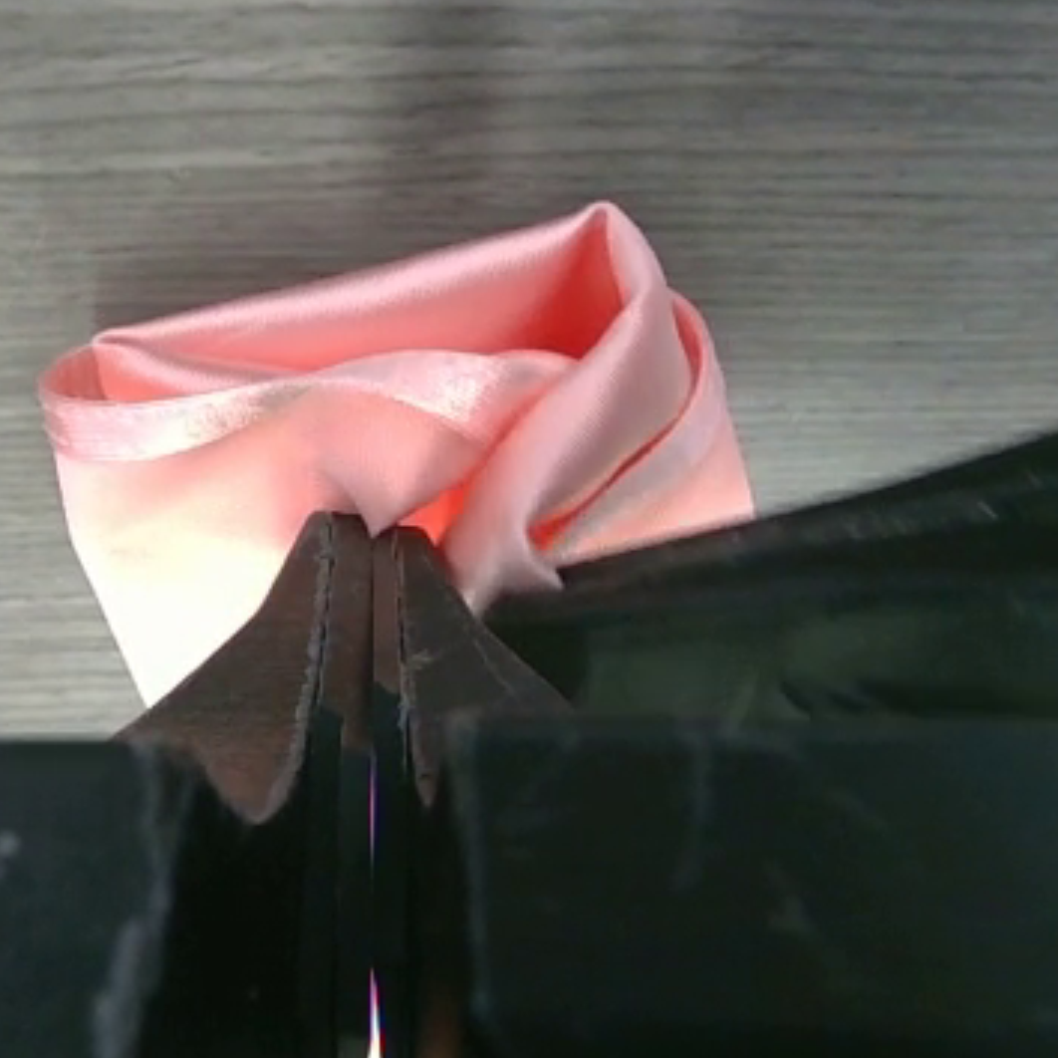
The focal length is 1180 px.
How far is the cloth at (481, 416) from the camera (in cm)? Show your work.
Actual span ~ 9.0 cm
Edges: (70, 533), (714, 350)
Apparent span = sqrt((714 - 70)**2 + (533 - 350)**2) = 669 px
Depth = focal length * actual span / apparent span = 1180 * 9.0 / 669 = 15.9 cm
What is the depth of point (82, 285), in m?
0.161
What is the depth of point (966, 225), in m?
0.172
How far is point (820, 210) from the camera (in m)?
0.169
